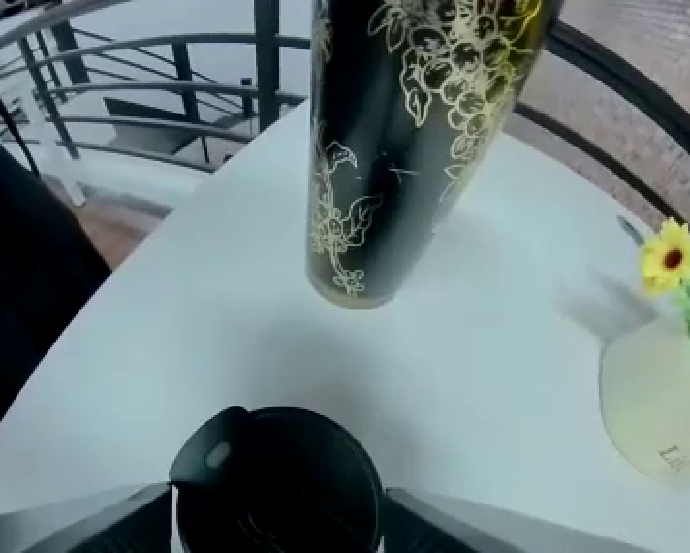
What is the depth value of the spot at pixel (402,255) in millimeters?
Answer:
158 mm
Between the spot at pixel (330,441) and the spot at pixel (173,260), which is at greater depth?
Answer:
the spot at pixel (173,260)
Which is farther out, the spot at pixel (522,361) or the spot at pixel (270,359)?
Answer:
the spot at pixel (522,361)
